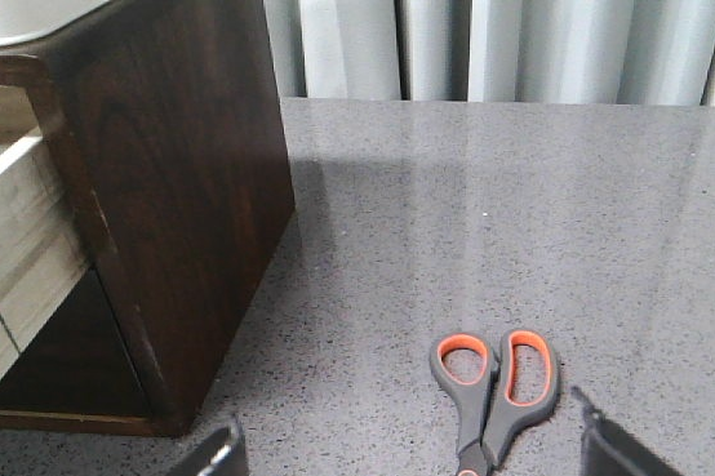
> In an unaltered print of this photo, which half, left or right, should you tell a friend to check for the part of the drawer located at <41, 257>?
left
> Pulling the scissors located at <494, 419> to centre it in the picture: is the trailing edge its left or right side?
right
